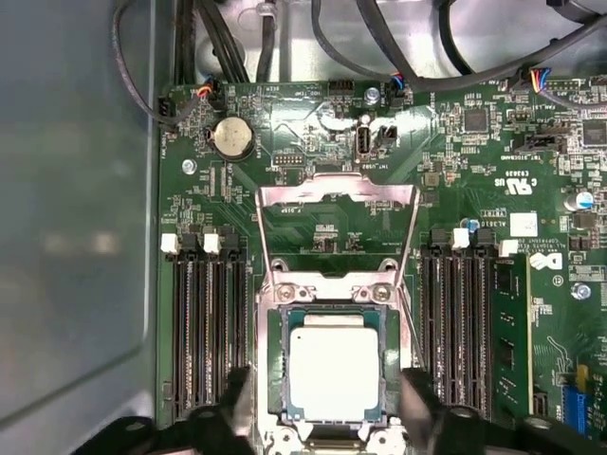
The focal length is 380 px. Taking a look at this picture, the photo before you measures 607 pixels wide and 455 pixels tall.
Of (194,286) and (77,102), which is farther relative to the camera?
(194,286)

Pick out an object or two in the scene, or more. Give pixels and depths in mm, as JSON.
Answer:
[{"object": "coin battery", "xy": [230, 137], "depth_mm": 189}, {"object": "cpu cover", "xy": [336, 191], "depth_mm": 187}]

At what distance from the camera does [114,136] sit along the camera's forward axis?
0.158m

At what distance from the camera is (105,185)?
15.2cm

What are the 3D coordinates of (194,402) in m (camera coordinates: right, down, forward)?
(-0.055, 0.085, 0.187)

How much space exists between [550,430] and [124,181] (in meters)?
0.175

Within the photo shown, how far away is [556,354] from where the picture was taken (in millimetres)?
181

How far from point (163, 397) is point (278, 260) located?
0.300 feet

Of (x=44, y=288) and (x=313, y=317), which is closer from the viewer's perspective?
(x=44, y=288)

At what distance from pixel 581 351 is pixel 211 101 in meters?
0.218

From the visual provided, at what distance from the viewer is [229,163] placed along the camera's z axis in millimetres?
194

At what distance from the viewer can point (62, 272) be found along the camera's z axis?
12.6 centimetres

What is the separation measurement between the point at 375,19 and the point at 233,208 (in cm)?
10.6

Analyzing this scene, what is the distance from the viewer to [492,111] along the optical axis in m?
0.188

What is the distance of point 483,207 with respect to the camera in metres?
0.186

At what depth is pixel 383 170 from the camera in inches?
7.46

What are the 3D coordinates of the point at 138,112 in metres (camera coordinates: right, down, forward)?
(-0.079, -0.058, 0.179)

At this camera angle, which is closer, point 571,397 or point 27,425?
point 27,425
